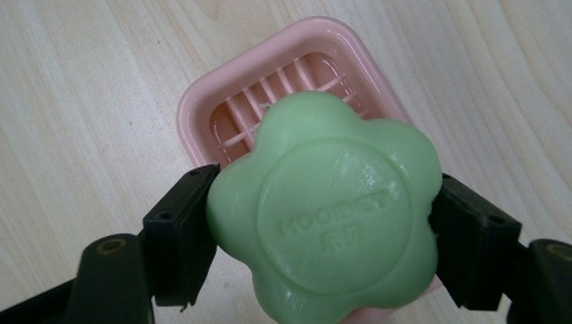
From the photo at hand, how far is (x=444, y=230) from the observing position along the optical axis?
0.078 m

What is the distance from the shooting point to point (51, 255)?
15.7cm

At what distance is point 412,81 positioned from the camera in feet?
0.486

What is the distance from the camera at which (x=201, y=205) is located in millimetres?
79

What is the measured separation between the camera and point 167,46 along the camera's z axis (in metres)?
0.155

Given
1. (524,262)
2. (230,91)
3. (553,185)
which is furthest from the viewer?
(553,185)

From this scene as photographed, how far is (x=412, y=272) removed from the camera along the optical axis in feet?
0.240

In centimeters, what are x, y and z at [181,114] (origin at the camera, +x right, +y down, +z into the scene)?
(-4.3, -2.0, 12.0)

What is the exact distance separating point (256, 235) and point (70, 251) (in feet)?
0.463

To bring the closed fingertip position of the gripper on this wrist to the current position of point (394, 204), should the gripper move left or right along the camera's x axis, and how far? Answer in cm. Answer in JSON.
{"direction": "right", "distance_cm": 1.7}

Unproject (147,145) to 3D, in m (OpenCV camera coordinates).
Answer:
(-0.073, -0.009, 0.155)

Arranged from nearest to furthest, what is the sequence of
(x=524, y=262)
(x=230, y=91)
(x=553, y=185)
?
(x=524, y=262) < (x=230, y=91) < (x=553, y=185)

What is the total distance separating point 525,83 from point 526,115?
0.053 feet

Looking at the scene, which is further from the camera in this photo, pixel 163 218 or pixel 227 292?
pixel 227 292

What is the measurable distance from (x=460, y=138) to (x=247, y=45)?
119 mm

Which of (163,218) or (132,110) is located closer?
(163,218)

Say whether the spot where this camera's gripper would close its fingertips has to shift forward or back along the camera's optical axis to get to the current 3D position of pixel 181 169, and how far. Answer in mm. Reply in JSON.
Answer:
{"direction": "forward", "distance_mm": 42}

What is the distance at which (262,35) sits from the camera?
0.499 ft

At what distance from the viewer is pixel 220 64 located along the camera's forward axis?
15.3 centimetres

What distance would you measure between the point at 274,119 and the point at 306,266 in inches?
1.43

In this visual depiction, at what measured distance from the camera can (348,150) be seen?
0.068 metres

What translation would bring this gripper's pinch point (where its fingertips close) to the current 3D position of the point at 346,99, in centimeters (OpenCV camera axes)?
(1.8, -3.4, 1.7)

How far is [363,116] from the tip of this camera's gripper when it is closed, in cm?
3.9

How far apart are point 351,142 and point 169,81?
12.1cm

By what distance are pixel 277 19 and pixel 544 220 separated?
0.553ft

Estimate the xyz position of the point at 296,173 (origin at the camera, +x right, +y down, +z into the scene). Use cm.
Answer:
(0.2, 0.3, 6.9)

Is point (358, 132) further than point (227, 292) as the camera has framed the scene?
No
